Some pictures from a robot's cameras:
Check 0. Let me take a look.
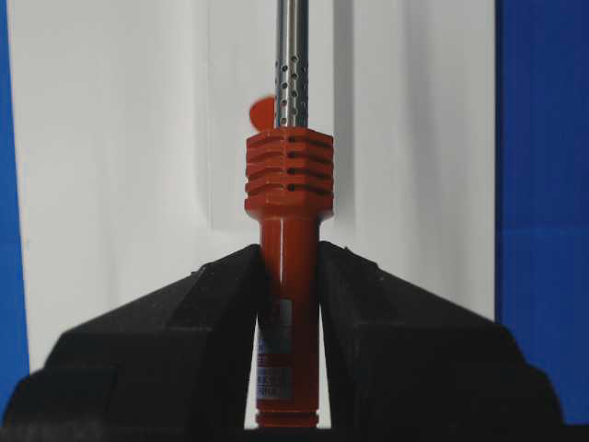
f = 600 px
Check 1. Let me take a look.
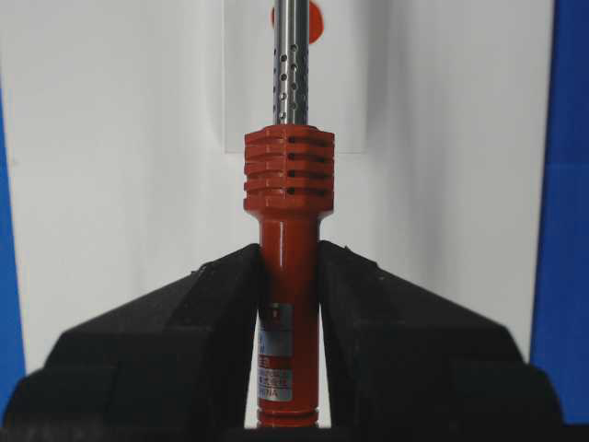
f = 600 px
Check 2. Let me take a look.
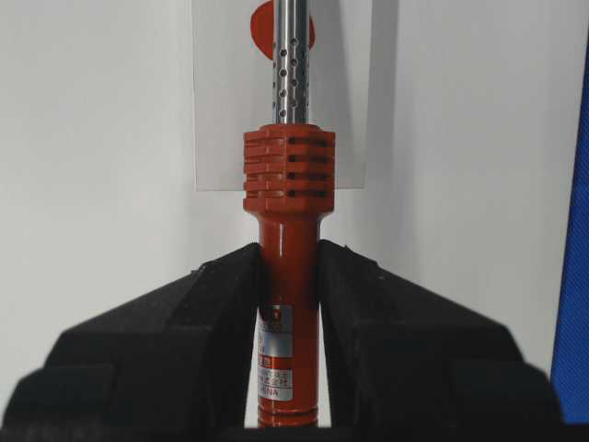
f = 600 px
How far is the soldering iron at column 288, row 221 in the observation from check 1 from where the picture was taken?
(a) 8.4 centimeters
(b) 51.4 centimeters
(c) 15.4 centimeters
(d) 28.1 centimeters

(c) 15.4 centimeters

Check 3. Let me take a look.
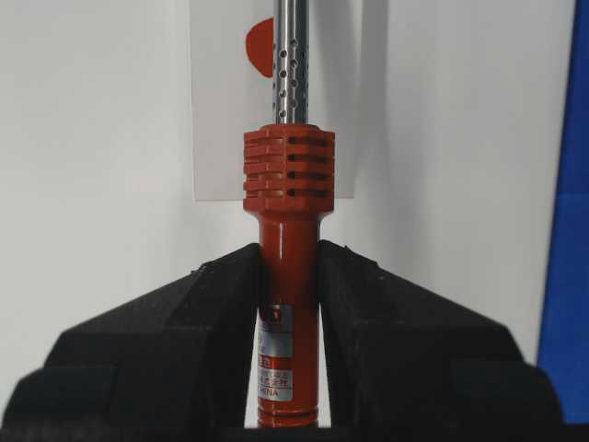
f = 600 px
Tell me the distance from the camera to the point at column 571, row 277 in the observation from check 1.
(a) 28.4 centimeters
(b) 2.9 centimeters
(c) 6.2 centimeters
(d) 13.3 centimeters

(a) 28.4 centimeters

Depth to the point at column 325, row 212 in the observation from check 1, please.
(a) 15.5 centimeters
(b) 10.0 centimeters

(a) 15.5 centimeters

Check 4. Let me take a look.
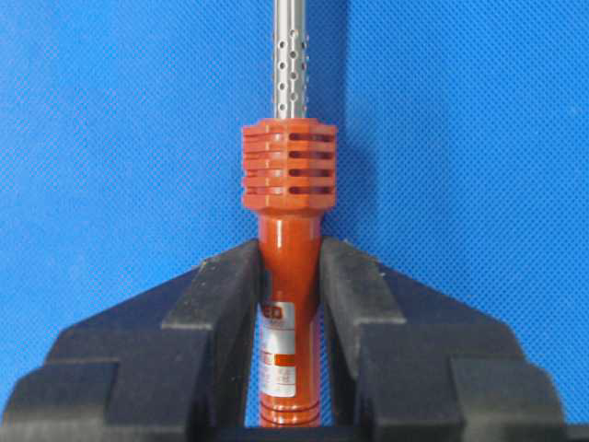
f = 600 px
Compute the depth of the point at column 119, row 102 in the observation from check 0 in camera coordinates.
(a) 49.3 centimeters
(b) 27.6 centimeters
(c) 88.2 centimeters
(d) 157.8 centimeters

(b) 27.6 centimeters

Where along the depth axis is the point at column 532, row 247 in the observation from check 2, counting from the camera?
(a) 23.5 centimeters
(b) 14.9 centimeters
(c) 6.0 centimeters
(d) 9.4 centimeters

(a) 23.5 centimeters

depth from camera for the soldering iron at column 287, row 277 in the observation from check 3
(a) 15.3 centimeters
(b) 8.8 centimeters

(a) 15.3 centimeters

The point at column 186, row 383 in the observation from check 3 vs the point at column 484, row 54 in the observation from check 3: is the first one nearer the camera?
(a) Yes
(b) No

(a) Yes

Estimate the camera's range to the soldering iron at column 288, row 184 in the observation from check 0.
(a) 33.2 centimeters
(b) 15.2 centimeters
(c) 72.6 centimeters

(b) 15.2 centimeters

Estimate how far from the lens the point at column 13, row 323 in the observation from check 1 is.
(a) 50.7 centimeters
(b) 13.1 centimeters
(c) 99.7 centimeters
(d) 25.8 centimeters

(d) 25.8 centimeters

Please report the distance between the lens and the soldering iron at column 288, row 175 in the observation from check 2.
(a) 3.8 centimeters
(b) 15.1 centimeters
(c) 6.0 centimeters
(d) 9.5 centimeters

(b) 15.1 centimeters

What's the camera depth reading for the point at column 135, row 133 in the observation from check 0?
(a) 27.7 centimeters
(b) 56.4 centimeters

(a) 27.7 centimeters

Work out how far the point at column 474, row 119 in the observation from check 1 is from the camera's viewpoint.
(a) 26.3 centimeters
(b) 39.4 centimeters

(a) 26.3 centimeters

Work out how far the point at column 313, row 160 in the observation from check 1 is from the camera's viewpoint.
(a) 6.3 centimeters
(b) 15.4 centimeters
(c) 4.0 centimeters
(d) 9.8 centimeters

(b) 15.4 centimeters

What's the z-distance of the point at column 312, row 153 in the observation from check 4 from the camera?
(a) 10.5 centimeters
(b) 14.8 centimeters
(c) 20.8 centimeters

(b) 14.8 centimeters

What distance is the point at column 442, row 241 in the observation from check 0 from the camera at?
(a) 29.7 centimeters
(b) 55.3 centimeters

(a) 29.7 centimeters

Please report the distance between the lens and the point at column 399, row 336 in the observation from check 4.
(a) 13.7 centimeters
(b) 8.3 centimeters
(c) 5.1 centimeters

(b) 8.3 centimeters

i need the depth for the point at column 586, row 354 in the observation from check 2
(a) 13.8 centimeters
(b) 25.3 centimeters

(b) 25.3 centimeters

